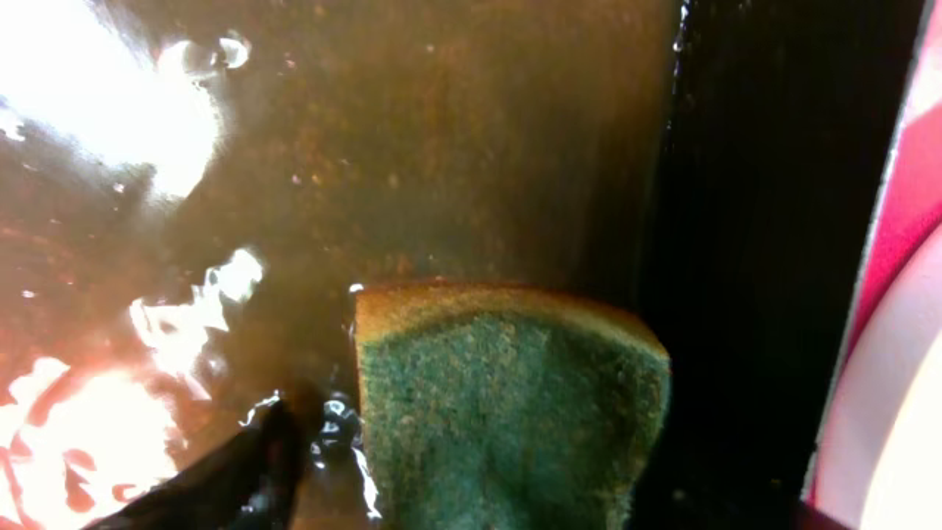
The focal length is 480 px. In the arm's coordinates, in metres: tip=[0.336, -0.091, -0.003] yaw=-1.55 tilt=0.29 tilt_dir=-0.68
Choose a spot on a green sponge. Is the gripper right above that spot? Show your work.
Green sponge: at (508, 412)
Spot straight below the gripper: (468, 435)
Offset right in the image ≈ 0.004 m
Offset up in the image ≈ 0.011 m
Image right, in the arm's axes = (cos(yaw), sin(yaw)) = (cos(-1.55), sin(-1.55)) = (0.021, -1.000)
Image up, in the arm's axes = (-sin(yaw), cos(yaw)) = (1.000, 0.021)
Move = offset right × image right + offset up × image up = 0.004 × (0.021, -1.000) + 0.011 × (1.000, 0.021) = (0.011, -0.004) m
New position = tip + move = (0.336, -0.091) + (0.011, -0.004) = (0.347, -0.095) m
Distance to move = √(0.011² + (-0.004)²) = 0.012 m
Lined up (within 0.02 m)? 0.012 < 0.02, so yes
